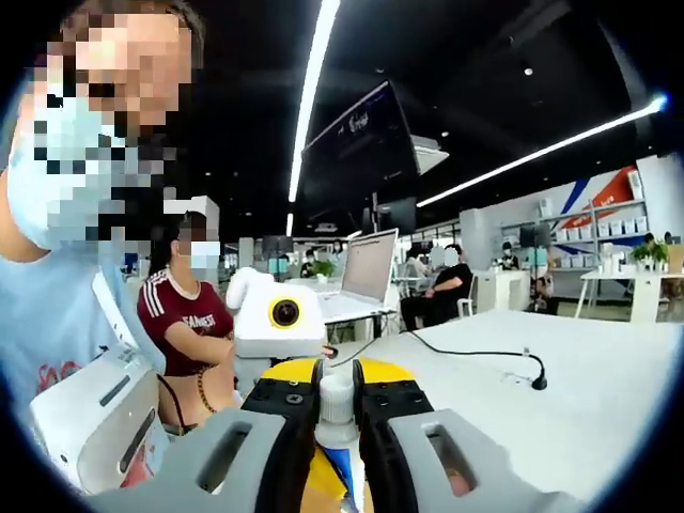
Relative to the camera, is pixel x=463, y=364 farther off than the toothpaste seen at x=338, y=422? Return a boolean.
True
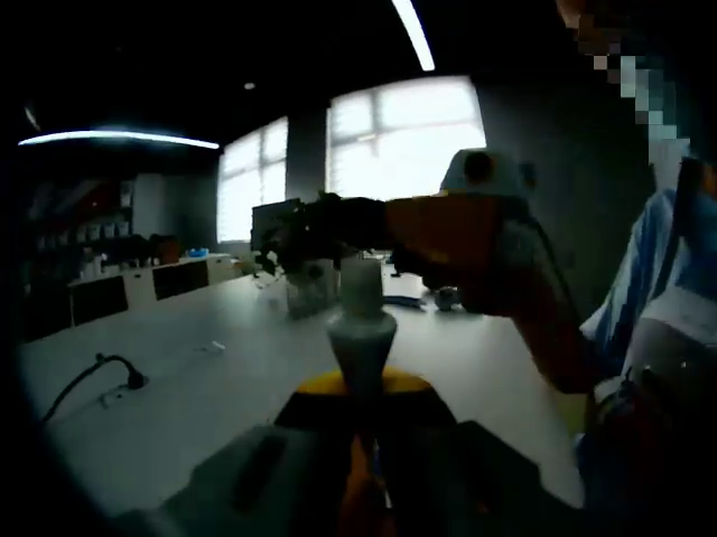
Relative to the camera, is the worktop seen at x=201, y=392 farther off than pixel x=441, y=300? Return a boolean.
False
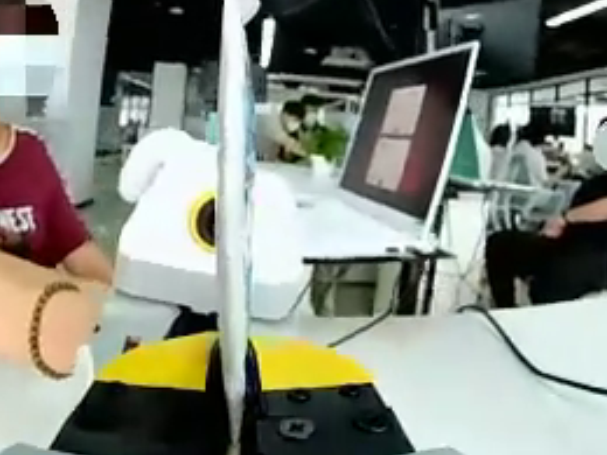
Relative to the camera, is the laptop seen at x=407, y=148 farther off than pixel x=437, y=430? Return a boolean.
True
